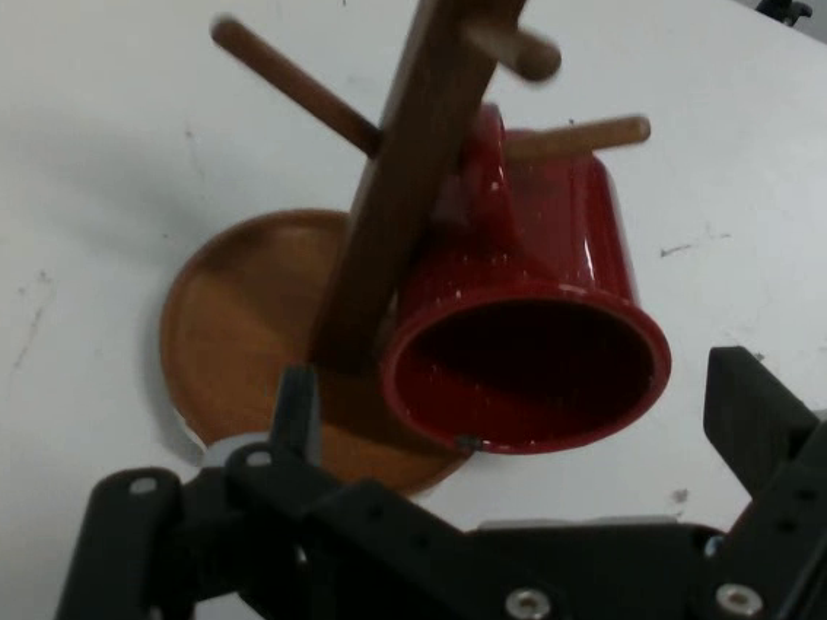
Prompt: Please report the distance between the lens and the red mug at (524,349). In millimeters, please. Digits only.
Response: 368

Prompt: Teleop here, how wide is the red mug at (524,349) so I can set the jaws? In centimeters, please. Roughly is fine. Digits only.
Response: 9

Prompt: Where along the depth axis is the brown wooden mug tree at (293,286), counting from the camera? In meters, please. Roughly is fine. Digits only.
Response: 0.40

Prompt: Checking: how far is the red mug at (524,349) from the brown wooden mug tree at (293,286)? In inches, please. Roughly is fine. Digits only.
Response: 4

